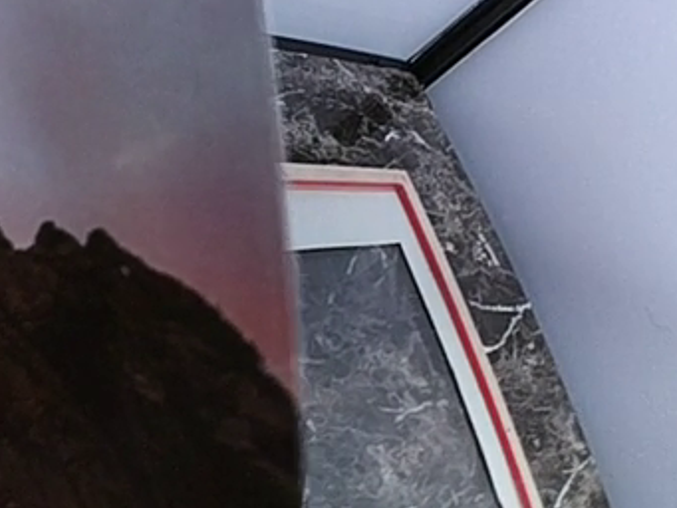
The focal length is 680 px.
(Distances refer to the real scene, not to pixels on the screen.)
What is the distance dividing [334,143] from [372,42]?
0.210 m

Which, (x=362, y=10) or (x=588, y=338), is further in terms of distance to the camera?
(x=588, y=338)

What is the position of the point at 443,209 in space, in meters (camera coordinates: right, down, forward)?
(0.105, -0.043, 0.673)

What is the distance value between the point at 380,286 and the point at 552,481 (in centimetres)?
25.6

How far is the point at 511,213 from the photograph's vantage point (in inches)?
31.63

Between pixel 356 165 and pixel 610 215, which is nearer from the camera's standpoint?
pixel 356 165

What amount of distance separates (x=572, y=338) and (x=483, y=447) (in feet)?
0.897

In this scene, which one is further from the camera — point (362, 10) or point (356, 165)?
point (362, 10)

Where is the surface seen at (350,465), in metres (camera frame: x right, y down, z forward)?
(0.011, 0.139, 0.438)

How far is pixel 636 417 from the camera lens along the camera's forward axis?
71.4 centimetres

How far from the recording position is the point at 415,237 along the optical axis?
61.3 cm

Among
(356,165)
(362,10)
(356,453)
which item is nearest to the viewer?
(356,453)

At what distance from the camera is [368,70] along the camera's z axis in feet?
2.315

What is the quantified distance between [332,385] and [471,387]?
0.160m

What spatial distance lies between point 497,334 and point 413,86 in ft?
0.983

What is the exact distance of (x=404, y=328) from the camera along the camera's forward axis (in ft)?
1.780

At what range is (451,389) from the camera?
1.801 ft

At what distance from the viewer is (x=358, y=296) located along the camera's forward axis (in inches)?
20.57

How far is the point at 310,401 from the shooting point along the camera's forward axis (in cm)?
44.1

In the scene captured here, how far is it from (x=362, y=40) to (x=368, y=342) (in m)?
0.379

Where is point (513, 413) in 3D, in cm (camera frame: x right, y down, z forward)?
(16.1, 14.3, 59.8)

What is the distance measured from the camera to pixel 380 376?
499 millimetres

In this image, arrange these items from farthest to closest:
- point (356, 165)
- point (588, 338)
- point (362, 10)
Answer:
point (588, 338), point (362, 10), point (356, 165)
